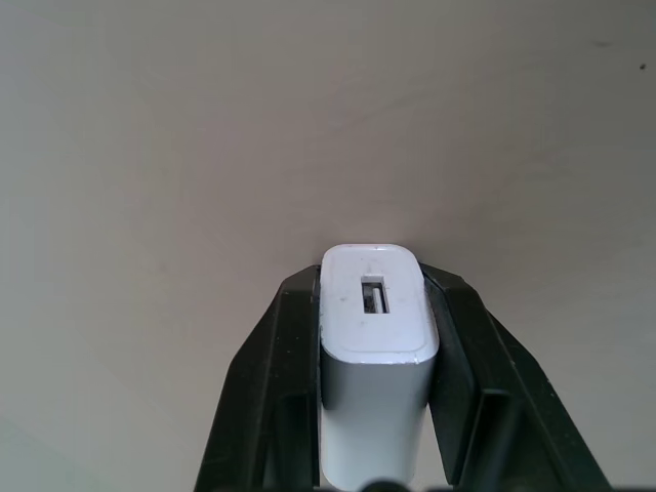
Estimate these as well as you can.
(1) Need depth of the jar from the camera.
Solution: Not visible
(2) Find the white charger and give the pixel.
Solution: [374, 354]
